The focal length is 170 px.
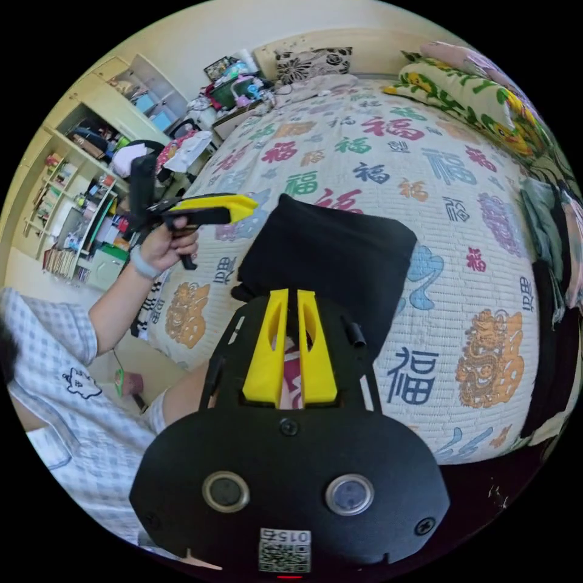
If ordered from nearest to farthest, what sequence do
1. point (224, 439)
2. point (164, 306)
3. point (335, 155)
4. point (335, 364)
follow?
point (224, 439) → point (335, 364) → point (335, 155) → point (164, 306)

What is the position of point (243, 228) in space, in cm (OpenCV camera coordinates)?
(-11.4, -16.1, 39.0)

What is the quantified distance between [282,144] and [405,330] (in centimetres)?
65.7

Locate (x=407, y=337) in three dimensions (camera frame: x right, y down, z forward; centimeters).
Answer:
(17.0, 6.2, 20.8)

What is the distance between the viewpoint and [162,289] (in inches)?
18.53

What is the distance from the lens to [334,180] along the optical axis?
330 millimetres

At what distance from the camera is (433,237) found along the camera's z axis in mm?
222

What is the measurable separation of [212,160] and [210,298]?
0.84 meters

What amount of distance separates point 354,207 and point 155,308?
0.62m

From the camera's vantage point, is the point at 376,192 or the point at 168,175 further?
the point at 168,175

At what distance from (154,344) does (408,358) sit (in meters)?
0.65

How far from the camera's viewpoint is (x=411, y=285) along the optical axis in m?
0.22

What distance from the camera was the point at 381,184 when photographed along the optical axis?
284mm

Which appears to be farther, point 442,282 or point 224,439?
point 442,282

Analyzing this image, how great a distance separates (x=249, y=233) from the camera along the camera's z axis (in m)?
0.38

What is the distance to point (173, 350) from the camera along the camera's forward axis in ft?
1.24

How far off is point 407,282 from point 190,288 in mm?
482

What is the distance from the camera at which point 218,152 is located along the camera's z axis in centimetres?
72.2

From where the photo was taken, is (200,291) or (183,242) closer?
(183,242)

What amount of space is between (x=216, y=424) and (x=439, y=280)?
1.017 ft

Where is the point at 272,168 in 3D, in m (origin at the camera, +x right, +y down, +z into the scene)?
(-0.053, -0.376, 0.431)

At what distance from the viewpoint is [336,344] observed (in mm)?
78

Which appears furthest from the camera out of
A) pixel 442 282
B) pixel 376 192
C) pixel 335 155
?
pixel 335 155
